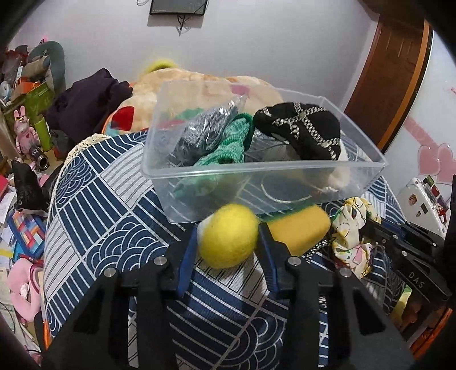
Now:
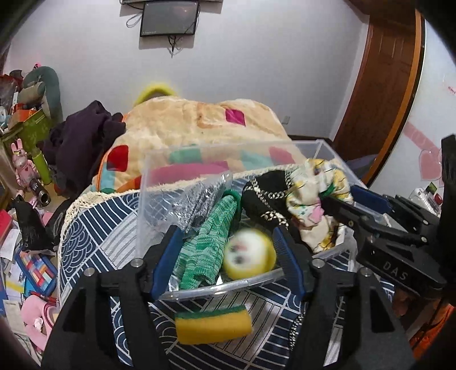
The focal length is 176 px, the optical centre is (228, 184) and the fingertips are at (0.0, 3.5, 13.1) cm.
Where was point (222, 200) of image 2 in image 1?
[236, 121]
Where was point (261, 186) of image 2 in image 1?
[272, 114]
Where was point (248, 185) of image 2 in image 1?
[260, 111]
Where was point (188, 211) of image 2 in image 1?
[201, 127]
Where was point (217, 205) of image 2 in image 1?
[230, 124]
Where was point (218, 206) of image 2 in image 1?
[232, 125]
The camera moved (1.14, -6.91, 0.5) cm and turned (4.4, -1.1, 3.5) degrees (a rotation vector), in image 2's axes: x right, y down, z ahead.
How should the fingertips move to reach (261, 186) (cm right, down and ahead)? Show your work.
Same point in image 1: (272, 114)
Lens distortion: too large to triangulate
Estimated depth ~ 17.4 cm
Right of the camera = (x - centre x) * depth / focal length = (261 - 228) * 17.4 / 176 = 3.3 cm
Down from the camera = (y - centre y) * depth / focal length = (186 - 184) * 17.4 / 176 = 0.2 cm
From the fingertips = (right, down, depth) - fingertips = (3.3, 0.2, 17.4) - (0.0, 3.5, 13.1) = (3.3, -3.3, 4.3) cm
Would the fingertips close on that exact spot? no
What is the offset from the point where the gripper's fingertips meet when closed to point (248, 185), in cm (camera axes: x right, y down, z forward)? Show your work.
Same point in image 1: (260, 111)
Lens distortion: too large to triangulate
Estimated depth ~ 18.1 cm
Right of the camera = (x - centre x) * depth / focal length = (248 - 228) * 18.1 / 176 = 2.1 cm
Down from the camera = (y - centre y) * depth / focal length = (185 - 184) * 18.1 / 176 = 0.1 cm
From the fingertips = (right, down, depth) - fingertips = (2.1, 0.1, 18.1) - (0.0, 3.5, 13.1) = (2.1, -3.4, 5.0) cm
Would the fingertips close on that exact spot? no
